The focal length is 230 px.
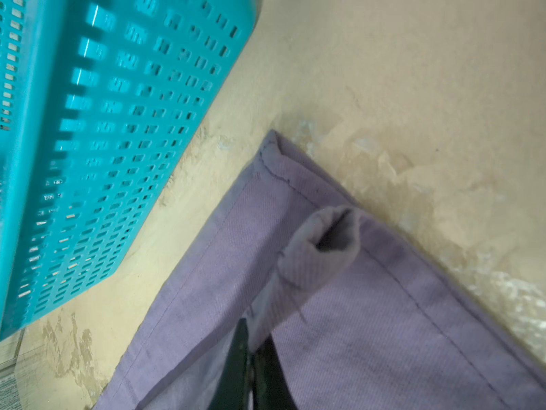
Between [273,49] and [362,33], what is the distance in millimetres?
49

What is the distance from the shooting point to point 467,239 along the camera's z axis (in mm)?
103

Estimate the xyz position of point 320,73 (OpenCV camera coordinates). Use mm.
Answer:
(25, -66, 126)

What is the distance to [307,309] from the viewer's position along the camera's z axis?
13.2 cm

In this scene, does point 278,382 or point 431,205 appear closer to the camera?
point 278,382

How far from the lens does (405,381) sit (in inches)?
4.52

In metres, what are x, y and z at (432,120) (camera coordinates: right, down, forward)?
(0.068, -0.034, 0.105)

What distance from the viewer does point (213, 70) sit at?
0.137 m

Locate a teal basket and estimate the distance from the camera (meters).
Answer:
(69, 141), 0.092 meters

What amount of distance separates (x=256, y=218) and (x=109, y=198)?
9.7 cm

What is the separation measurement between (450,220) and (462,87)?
50 millimetres

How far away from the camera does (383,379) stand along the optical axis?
11.9 centimetres

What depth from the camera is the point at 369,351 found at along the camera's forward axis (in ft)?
0.397

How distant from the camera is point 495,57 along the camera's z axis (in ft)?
0.312

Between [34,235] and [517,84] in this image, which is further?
[34,235]

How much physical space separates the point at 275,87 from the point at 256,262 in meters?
0.102

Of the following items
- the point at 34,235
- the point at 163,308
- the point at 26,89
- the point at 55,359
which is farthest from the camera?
the point at 55,359

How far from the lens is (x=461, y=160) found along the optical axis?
0.102m
